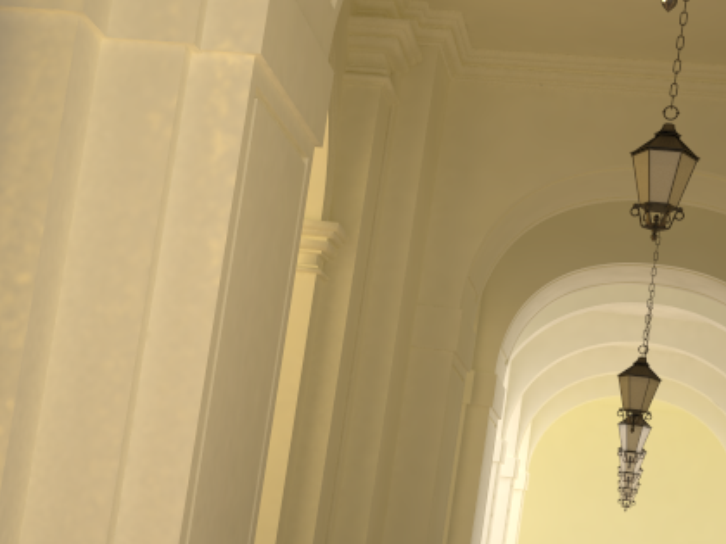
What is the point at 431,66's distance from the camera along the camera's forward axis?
14.7m

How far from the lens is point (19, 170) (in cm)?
659

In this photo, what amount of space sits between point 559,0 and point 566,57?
1.39m

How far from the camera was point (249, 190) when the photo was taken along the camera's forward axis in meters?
7.09

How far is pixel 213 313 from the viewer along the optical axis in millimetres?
6726

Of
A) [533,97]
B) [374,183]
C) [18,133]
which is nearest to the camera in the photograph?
[18,133]

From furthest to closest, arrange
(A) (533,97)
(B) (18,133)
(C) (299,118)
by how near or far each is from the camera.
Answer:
(A) (533,97)
(C) (299,118)
(B) (18,133)

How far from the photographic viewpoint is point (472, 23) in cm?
1486

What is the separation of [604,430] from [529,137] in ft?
87.5

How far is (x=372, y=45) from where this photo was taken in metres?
14.0

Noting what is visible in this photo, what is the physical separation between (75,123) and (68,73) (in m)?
0.23

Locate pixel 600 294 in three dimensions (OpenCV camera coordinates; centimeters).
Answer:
(380, 40, 2483)

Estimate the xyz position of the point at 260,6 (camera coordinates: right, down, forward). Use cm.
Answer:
(-47, -119, 695)

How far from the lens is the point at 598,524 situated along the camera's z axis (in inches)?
1598

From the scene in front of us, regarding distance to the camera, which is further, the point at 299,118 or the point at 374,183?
the point at 374,183

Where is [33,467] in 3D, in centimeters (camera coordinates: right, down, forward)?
(-147, 87, 661)

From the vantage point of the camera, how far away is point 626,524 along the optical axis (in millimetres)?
40473

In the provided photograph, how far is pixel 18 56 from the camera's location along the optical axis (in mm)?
6699

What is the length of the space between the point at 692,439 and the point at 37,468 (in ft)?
117

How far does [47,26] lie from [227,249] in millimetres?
1251

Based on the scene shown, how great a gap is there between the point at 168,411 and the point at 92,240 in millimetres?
847

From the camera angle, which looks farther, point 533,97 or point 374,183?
point 533,97
